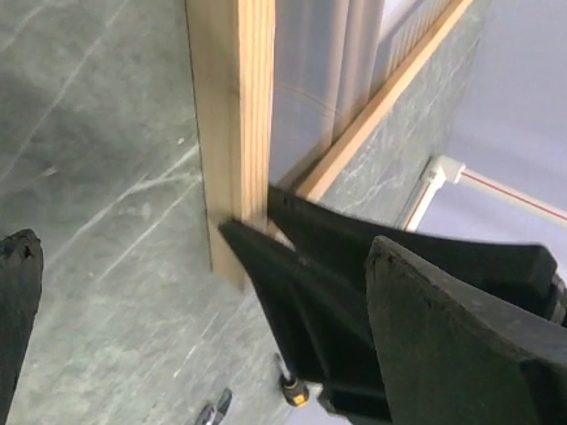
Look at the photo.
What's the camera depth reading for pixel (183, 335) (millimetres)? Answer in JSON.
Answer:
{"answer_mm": 307}
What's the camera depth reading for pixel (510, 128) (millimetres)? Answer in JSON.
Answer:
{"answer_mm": 869}
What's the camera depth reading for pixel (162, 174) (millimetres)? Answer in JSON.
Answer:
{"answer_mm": 204}
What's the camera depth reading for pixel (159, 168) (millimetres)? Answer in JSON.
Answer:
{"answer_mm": 201}
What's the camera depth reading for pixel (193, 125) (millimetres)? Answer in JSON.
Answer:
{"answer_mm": 208}
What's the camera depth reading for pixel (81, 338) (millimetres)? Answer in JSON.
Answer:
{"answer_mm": 211}
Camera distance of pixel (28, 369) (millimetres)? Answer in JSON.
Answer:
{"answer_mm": 188}
